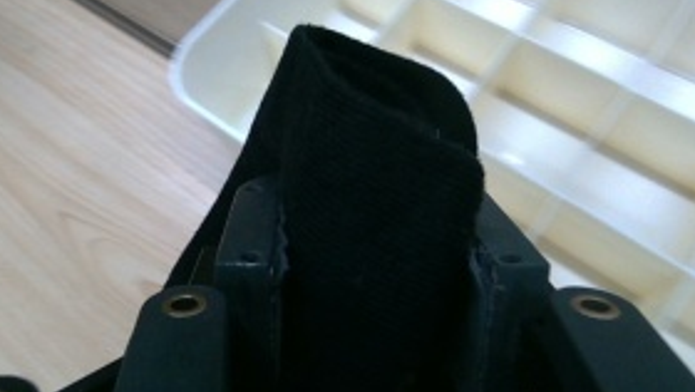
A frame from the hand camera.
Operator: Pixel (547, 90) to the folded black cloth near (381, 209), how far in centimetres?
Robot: approximately 23.4 cm
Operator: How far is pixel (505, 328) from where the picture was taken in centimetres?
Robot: approximately 7.7 cm
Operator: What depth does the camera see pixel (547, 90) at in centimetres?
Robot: approximately 28.5 cm
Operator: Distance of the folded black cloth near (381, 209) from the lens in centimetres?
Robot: approximately 8.0 cm
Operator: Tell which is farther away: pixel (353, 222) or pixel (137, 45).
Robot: pixel (137, 45)
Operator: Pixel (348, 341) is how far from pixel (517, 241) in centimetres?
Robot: approximately 2.9 cm
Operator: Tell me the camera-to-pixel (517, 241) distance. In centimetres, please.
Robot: approximately 8.2 cm
